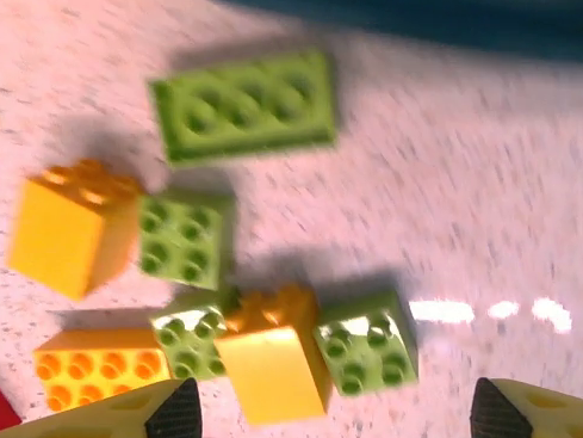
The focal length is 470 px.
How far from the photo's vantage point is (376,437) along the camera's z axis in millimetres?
202

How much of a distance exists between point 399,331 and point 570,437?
104 millimetres

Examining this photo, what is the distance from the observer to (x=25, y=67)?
0.193 metres

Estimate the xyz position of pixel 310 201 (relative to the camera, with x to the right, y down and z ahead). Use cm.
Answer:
(0.8, -0.7, 17.9)

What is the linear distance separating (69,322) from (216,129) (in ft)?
0.409

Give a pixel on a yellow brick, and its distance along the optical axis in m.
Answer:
(271, 358), 0.166 m

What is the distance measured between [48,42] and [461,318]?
192mm

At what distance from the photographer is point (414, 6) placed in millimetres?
147

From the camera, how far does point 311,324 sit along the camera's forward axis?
177 millimetres

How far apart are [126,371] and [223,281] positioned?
2.33 inches

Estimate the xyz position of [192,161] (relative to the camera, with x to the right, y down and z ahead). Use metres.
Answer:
(-0.036, -0.021, 0.173)

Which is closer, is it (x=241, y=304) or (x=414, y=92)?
(x=414, y=92)

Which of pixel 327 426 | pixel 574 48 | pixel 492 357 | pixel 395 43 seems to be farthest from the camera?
pixel 327 426

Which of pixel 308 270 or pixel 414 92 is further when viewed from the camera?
pixel 308 270

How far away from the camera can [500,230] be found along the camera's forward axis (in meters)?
0.164

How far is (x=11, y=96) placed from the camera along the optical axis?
19.8cm

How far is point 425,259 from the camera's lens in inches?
6.86

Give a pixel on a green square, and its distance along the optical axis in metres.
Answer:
(364,343), 0.169 metres

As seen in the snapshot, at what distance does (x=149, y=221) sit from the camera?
175 mm
